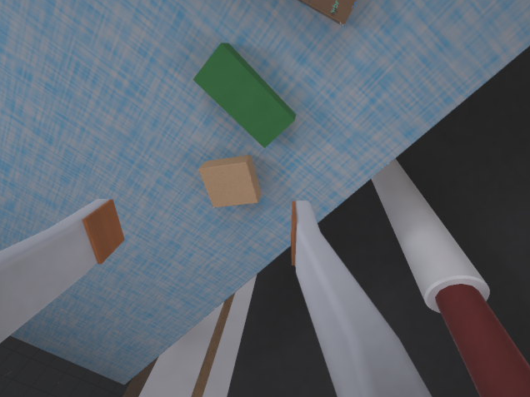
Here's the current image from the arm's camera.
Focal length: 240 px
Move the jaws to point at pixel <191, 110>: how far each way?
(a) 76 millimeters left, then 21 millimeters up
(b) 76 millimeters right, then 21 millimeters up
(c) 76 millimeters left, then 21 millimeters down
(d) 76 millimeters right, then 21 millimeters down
(a) 76 millimeters left, then 21 millimeters up
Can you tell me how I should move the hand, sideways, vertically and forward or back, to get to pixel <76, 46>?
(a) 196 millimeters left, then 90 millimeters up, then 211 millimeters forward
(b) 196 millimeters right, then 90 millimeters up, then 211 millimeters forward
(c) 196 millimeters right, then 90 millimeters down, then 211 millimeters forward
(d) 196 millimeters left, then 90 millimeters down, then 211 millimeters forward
(a) 196 millimeters left, then 90 millimeters up, then 211 millimeters forward
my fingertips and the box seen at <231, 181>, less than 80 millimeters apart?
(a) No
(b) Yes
(a) No
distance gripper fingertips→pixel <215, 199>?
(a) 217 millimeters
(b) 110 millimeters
(a) 217 millimeters
